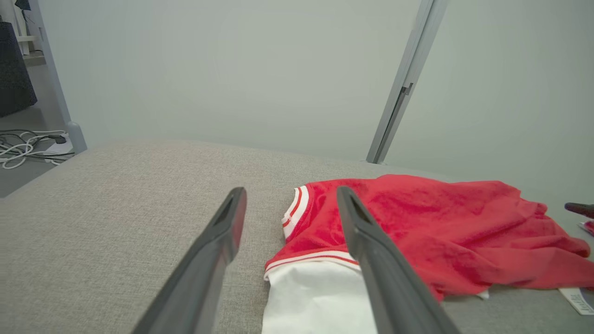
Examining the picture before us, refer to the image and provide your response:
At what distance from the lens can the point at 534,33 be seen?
576 millimetres

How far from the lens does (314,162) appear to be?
0.425 meters

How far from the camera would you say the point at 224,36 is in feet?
1.915

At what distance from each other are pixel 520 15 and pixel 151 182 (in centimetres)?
91.8

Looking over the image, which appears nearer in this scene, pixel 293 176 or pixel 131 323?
pixel 131 323

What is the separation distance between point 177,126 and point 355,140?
0.554m

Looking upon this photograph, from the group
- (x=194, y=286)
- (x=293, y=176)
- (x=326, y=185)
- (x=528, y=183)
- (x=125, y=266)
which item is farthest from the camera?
(x=528, y=183)

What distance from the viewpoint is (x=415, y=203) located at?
26.7 cm

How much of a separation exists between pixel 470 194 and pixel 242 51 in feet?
1.916

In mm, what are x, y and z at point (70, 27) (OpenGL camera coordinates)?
(-576, 347, -554)

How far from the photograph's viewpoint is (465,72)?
636 millimetres

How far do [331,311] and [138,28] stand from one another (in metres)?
0.735

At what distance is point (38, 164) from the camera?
35.95 inches

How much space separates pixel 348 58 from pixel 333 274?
58.0cm

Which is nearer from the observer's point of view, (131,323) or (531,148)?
(131,323)

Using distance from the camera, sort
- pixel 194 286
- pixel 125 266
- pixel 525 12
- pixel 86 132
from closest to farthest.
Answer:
pixel 194 286 → pixel 125 266 → pixel 525 12 → pixel 86 132

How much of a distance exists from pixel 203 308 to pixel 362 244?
0.050 m

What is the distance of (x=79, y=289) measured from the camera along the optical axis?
17.3 cm

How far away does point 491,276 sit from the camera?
19.5 cm

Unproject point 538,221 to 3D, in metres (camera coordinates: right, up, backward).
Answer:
(0.318, -0.078, -0.285)

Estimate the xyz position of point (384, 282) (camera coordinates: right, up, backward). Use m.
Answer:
(0.024, -0.033, -0.062)

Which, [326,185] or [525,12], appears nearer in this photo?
[326,185]

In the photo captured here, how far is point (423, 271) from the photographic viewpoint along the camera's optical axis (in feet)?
0.644
